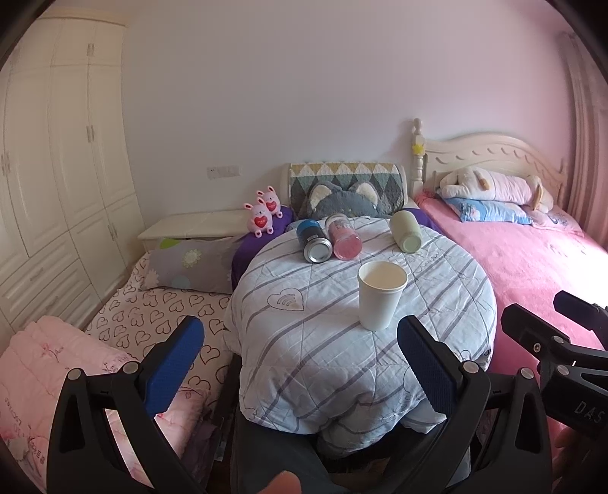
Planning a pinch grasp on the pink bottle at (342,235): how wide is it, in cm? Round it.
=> 6
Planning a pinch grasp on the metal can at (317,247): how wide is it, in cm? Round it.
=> 6
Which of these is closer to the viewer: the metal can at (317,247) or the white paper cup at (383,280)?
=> white paper cup
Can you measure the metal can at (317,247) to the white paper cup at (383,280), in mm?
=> 202
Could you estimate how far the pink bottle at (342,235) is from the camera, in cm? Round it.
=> 51
